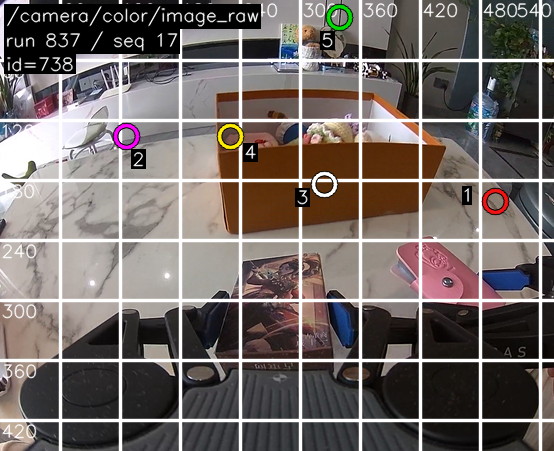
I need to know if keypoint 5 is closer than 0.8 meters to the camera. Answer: No.
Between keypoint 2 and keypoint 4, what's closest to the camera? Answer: keypoint 4
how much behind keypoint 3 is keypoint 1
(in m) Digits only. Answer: 0.112
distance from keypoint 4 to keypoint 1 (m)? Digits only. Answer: 0.543
